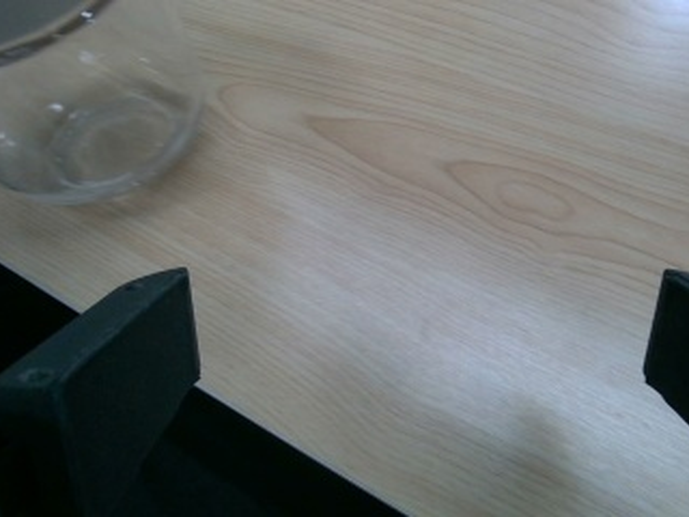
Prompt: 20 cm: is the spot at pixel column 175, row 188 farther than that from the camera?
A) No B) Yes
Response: A

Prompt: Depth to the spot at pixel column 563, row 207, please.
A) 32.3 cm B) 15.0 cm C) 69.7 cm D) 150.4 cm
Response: B

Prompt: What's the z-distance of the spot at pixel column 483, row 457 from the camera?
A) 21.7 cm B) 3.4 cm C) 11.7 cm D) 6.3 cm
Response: C

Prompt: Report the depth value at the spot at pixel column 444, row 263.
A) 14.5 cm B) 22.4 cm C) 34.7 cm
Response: A

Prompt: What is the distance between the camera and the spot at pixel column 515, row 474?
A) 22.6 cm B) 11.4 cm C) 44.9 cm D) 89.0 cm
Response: B

